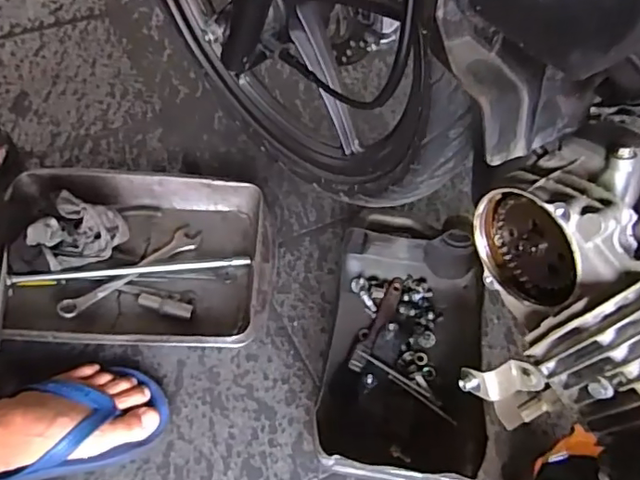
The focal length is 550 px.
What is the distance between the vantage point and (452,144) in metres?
0.513

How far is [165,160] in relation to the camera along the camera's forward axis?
2.654ft

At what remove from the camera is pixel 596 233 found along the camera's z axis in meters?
0.305

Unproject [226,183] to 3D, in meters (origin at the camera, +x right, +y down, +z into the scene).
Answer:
(-0.126, -0.076, 0.742)

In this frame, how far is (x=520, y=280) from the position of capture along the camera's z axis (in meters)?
0.385

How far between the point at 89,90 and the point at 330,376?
60.5 centimetres

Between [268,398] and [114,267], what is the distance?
25.1 cm

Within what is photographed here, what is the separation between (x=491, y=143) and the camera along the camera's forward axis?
28.9 centimetres

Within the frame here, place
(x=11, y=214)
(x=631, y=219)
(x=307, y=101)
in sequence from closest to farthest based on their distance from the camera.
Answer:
1. (x=631, y=219)
2. (x=11, y=214)
3. (x=307, y=101)

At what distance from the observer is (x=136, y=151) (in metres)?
0.815

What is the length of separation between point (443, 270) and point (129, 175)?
43.2 cm

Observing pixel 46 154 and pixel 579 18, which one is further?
pixel 46 154

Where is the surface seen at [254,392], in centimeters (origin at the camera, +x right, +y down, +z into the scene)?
(-7.5, 17.4, 62.6)

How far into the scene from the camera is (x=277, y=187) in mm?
805

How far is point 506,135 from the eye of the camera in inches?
11.49

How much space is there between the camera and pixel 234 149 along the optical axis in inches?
32.90

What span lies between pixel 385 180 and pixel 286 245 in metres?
0.189

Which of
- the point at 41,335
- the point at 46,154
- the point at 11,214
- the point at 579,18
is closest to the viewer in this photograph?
the point at 579,18

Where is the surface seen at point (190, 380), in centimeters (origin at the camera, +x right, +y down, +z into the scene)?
(-14.8, 16.1, 62.6)

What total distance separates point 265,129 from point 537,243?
507mm

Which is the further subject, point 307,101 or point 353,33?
point 307,101

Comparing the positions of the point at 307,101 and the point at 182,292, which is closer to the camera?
the point at 182,292

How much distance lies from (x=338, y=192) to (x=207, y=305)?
0.220 m
